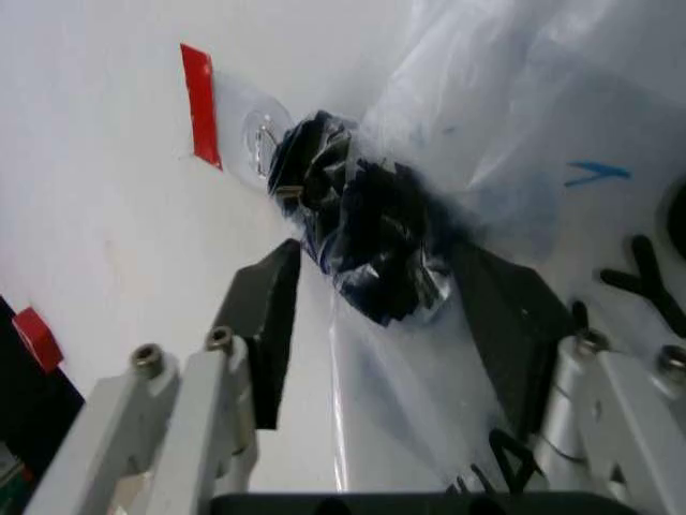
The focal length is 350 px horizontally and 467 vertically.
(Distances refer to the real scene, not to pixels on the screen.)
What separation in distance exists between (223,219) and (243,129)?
61 mm

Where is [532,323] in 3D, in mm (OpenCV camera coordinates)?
(48, 12, 86)

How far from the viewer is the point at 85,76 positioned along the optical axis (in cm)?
27.0

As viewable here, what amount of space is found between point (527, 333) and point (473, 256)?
0.035 metres

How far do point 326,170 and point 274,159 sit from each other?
0.027 metres

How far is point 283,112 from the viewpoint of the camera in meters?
0.167

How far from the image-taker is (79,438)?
6.8cm

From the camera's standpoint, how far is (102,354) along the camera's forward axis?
553 mm

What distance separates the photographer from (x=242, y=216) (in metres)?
0.218

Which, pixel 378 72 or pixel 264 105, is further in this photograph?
pixel 264 105

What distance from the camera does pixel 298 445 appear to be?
0.287m

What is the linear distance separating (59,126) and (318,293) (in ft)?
1.027

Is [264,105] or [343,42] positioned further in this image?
[264,105]

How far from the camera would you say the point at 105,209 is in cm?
34.3

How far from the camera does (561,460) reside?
0.278ft

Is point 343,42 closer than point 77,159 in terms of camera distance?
Yes

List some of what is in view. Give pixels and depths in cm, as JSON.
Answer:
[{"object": "tape", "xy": [198, 104], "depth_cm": 20.2}, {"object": "dark bunched handles", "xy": [364, 251], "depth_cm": 13.3}]

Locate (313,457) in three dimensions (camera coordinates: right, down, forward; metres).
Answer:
(-0.022, 0.119, 0.280)
